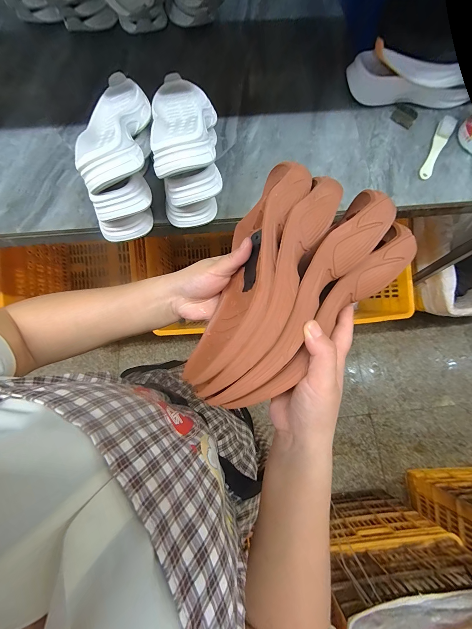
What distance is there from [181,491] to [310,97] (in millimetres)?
789

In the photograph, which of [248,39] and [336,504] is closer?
[248,39]

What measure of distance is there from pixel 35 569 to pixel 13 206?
23.42 inches

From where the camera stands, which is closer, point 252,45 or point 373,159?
point 373,159

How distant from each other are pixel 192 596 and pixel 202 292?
231mm

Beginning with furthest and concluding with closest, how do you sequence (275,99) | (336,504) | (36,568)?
(336,504)
(275,99)
(36,568)

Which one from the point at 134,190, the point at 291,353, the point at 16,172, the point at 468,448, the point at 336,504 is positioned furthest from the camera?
the point at 468,448

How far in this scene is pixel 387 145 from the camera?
546 millimetres

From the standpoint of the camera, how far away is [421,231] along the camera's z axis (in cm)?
102.2

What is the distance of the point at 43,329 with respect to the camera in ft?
0.96

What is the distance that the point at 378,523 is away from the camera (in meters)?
0.93

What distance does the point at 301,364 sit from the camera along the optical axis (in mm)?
223

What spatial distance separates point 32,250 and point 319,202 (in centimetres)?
136.1

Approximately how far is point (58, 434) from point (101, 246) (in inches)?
55.17

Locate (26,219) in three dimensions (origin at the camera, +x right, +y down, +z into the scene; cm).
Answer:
(-39.2, -17.8, 48.7)

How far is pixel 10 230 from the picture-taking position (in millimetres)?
481

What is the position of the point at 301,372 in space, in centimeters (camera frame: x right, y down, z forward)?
(5.5, 5.0, 22.2)

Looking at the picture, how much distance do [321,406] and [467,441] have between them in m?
1.63

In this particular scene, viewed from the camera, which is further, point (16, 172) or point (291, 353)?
point (16, 172)

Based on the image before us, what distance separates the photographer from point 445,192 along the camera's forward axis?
0.52 meters

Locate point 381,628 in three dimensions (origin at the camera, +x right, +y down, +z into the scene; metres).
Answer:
(0.299, 0.645, 0.535)

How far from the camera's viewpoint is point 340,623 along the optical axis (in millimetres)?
603

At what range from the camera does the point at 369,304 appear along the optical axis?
1.24m
